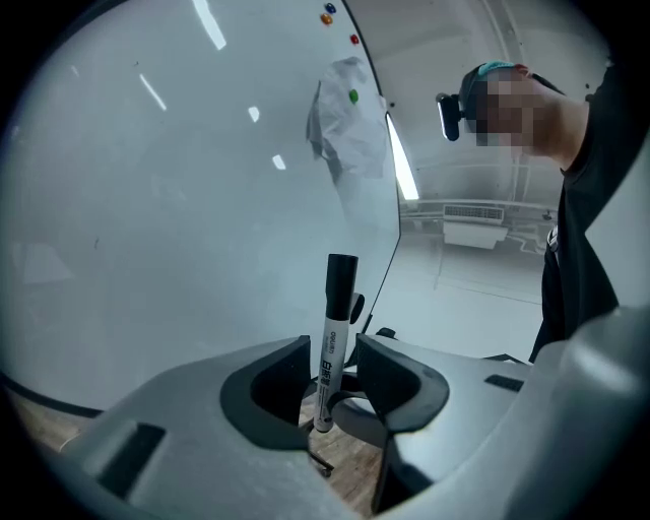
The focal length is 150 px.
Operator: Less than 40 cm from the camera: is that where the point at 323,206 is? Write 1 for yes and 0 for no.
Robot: 1
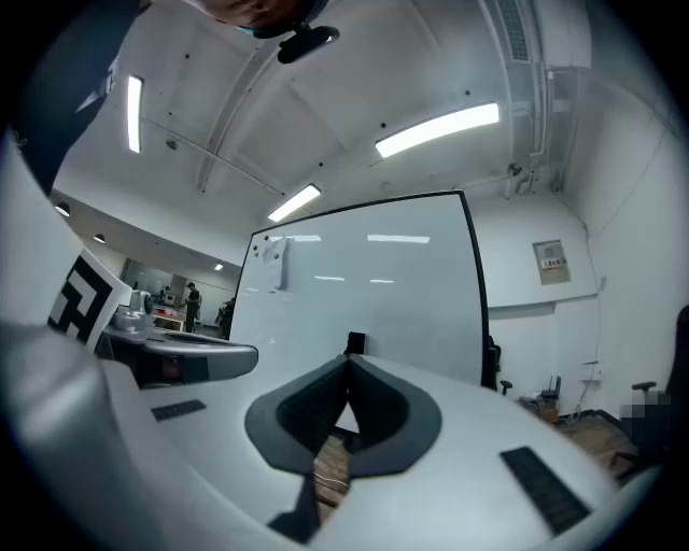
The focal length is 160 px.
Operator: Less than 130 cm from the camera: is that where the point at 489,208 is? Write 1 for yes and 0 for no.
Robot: 0
